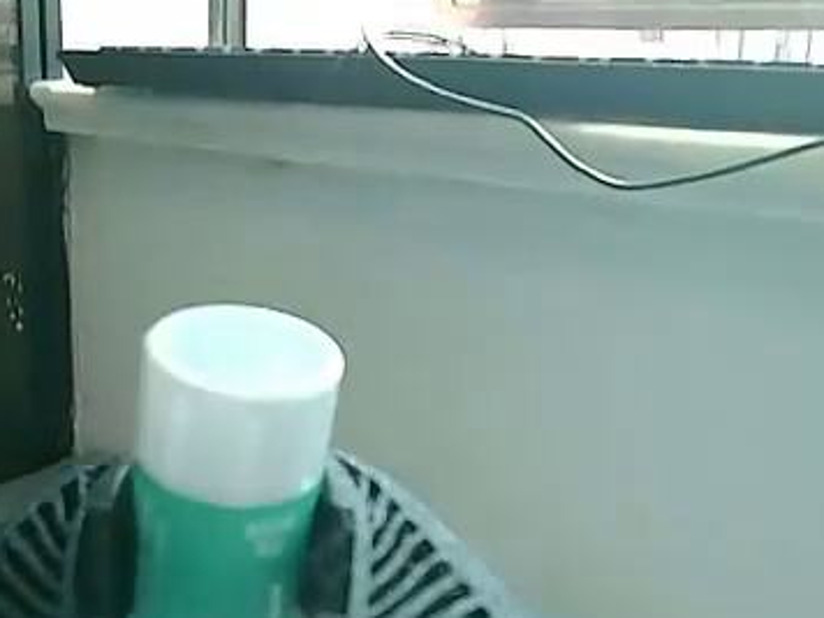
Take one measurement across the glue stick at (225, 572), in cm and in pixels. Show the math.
True span ≈ 1.8 cm
Edge pixels: (135, 566), (299, 577)
Span in pixels = √((299 - 135)² + (577 - 566)²) = 164 px
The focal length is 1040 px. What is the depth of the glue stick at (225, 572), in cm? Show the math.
Distance = focal length × true span / span in pixels = 1040 × 1.8 / 164 = 11.4 cm
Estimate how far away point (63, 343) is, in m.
0.783
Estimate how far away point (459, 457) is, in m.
0.534
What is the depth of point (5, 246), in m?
0.758
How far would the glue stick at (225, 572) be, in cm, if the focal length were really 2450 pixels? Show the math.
Distance = focal length × true span / span in pixels = 2450 × 1.8 / 164 = 26.9 cm
